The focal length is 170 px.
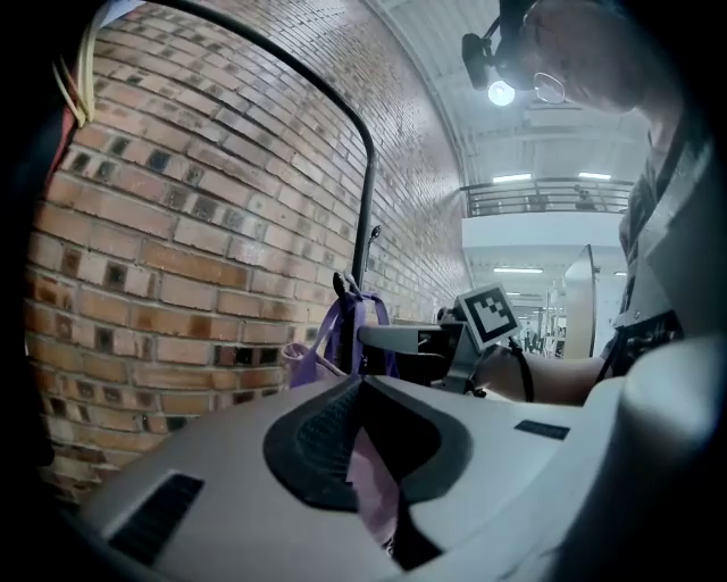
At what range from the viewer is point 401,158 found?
0.96 m

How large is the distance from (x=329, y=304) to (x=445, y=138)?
4006mm

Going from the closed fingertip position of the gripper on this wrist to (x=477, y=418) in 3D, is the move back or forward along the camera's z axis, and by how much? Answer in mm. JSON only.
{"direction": "back", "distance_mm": 57}

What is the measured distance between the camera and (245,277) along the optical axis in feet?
1.16

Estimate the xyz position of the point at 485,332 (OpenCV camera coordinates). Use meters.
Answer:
(0.126, 0.044, 0.155)

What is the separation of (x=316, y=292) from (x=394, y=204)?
688 millimetres

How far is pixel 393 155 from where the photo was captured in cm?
87.1

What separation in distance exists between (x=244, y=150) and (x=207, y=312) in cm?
39.8

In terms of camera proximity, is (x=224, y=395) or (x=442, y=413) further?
(x=224, y=395)

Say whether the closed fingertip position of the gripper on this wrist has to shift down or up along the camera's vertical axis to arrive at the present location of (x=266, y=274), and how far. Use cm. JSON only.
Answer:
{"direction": "up", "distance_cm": 9.3}

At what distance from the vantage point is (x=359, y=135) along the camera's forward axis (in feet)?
2.07

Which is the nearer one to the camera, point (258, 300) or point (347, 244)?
point (258, 300)

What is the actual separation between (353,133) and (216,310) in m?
0.84

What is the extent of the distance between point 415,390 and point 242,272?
0.42 meters

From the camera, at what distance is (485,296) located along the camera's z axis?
16.7cm

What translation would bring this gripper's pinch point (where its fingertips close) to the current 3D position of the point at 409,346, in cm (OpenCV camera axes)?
(4.4, 1.1, 7.9)

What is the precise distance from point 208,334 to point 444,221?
2.22m

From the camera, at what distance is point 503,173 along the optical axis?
138.98 inches

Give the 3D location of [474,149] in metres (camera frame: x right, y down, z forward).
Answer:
(3.003, -3.869, 3.438)

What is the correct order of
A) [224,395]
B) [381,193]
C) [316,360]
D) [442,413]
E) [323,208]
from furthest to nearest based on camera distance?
[381,193] > [323,208] > [224,395] > [316,360] > [442,413]

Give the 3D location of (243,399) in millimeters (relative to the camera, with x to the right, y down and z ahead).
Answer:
(-307, 278, 338)

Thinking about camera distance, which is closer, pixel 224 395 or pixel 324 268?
pixel 224 395

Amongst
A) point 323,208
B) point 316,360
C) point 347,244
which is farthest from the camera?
point 347,244

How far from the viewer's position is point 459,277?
2.81m

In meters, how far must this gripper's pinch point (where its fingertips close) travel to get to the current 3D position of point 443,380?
0.10

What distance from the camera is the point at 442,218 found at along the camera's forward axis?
1774 mm

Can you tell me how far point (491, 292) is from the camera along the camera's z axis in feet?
0.55
